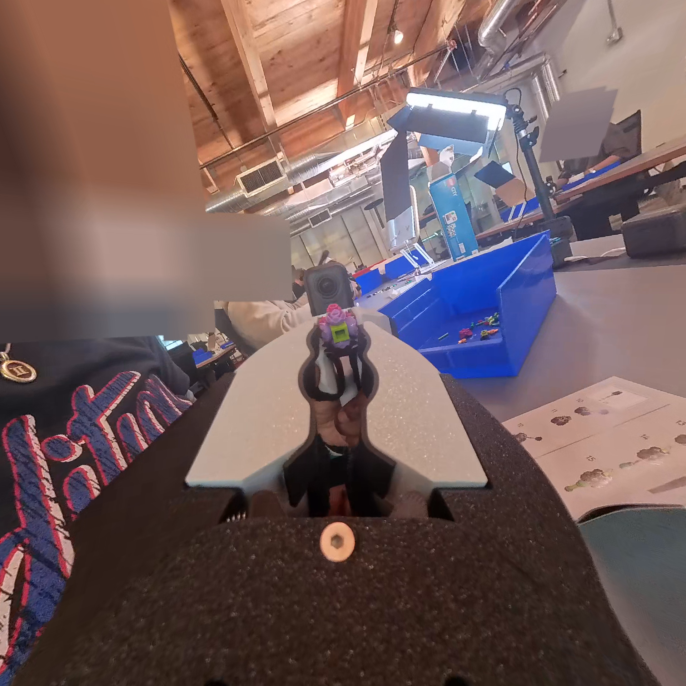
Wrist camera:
Operator: Find the distance between the blue parts bin located at (520, 297) and the lime brick located at (337, 331).
(a) 13.2cm
(b) 28.1cm
(c) 6.2cm
Robot: (b) 28.1cm
Operator: The lime brick located at (337, 331) is how far from the camera?
(a) 14.2cm
(b) 6.8cm
Robot: (a) 14.2cm
Operator: Depth estimate for the spot at pixel (438, 468), please.
(a) 3.5cm
(b) 6.7cm
Robot: (b) 6.7cm
Operator: the depth at the blue parts bin located at (520, 297)?
(a) 58.6cm
(b) 32.9cm
Robot: (b) 32.9cm
Operator: is the spot at pixel (274, 177) more distant from the lens than the spot at pixel (538, 251)
(a) Yes
(b) No
Robot: (a) Yes
Operator: How do the spot at pixel (327, 127) and the spot at pixel (673, 368) compare, which is closer to the camera?
(a) the spot at pixel (327, 127)
(b) the spot at pixel (673, 368)
Robot: (b) the spot at pixel (673, 368)
